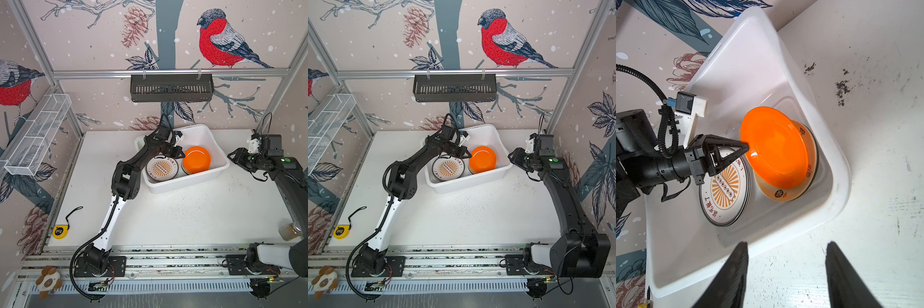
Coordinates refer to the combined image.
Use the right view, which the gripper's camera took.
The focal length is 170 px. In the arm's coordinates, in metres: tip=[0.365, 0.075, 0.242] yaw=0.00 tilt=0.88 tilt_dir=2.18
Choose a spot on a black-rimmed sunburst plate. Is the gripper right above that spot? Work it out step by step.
Black-rimmed sunburst plate: at (724, 189)
Where the gripper would land: (865, 211)
Error right in the image ≈ -0.317 m
Error up in the image ≈ 0.036 m
Image right, in the arm's axes = (cos(yaw), sin(yaw)) = (cos(0.00), sin(0.00)) = (1.000, 0.000)
Image up, in the arm's axes = (-sin(yaw), cos(yaw)) = (0.000, 1.000)
Move = error right × image right + error up × image up = -0.317 × (1.000, 0.000) + 0.036 × (0.000, 1.000) = (-0.317, 0.036) m
Goal = tip + move = (0.365, 0.075) + (-0.317, 0.036) = (0.048, 0.111) m
Distance to move = √((-0.317)² + 0.036²) = 0.319 m
Lined up (within 0.02 m)? 0.319 ≥ 0.02, so no
